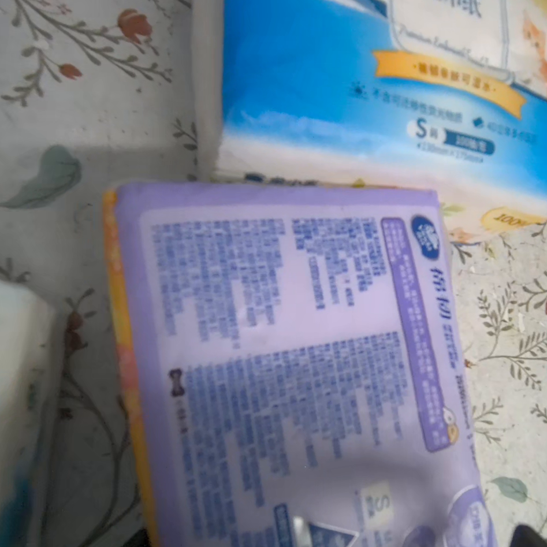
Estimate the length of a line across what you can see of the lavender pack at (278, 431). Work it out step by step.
True size ≈ 8.6 cm
Edge pixels: (140, 454), (466, 400)
Size in pixels = √((466 - 140)² + (454 - 400)²) = 330 px
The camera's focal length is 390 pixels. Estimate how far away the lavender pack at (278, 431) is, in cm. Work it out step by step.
Depth = focal length · true size / size in pixels = 390 · 8.6 / 330 = 10.2 cm
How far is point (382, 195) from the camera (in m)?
0.114
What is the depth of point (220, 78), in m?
0.094
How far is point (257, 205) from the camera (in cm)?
9.8
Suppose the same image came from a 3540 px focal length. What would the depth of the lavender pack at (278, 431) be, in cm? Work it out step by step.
Depth = focal length · true size / size in pixels = 3540 · 8.6 / 330 = 92.3 cm
